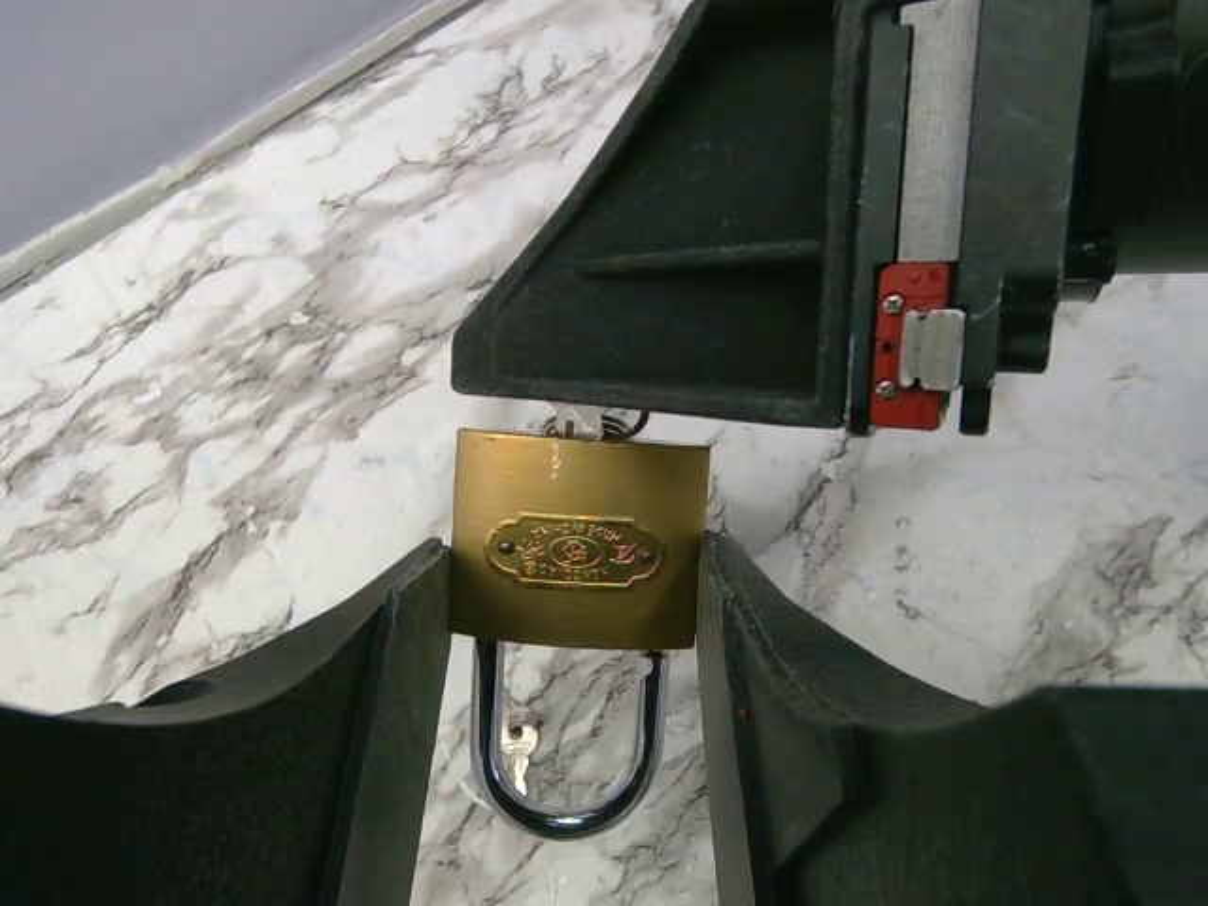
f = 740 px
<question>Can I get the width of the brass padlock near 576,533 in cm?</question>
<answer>About 4.5 cm</answer>
